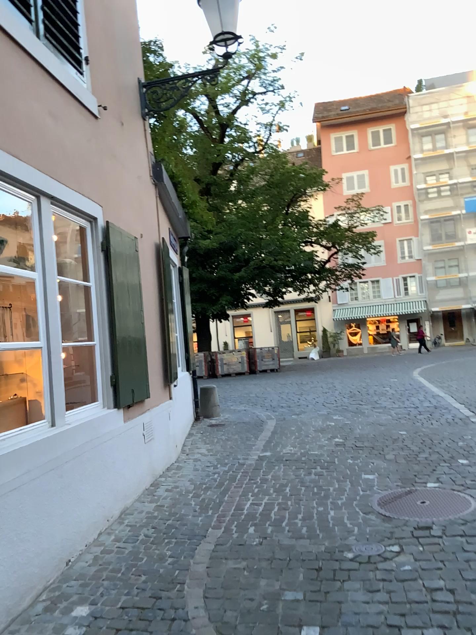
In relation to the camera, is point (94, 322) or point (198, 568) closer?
point (198, 568)

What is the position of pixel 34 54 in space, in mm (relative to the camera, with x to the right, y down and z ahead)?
(-1262, -1596, 3289)

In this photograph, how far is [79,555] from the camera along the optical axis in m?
3.22

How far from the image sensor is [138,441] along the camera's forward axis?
4547mm

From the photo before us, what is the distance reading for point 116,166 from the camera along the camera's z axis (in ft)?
15.5

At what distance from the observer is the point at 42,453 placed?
9.65 feet

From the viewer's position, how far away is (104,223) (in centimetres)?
423

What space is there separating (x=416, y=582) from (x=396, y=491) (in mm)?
1342

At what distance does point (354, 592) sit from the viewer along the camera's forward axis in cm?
262

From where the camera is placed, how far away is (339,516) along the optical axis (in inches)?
143

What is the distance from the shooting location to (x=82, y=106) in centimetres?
400

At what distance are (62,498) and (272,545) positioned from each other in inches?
51.4

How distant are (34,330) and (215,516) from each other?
6.01 feet

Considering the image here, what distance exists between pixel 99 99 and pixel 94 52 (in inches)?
16.2

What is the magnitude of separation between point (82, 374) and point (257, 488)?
1737mm

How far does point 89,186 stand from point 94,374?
1431 millimetres

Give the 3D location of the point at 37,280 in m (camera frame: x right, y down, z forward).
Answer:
(-1.25, -0.19, 3.31)

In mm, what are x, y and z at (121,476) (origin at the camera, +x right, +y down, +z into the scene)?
(-899, 1289, 4105)

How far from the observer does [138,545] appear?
11.0 ft
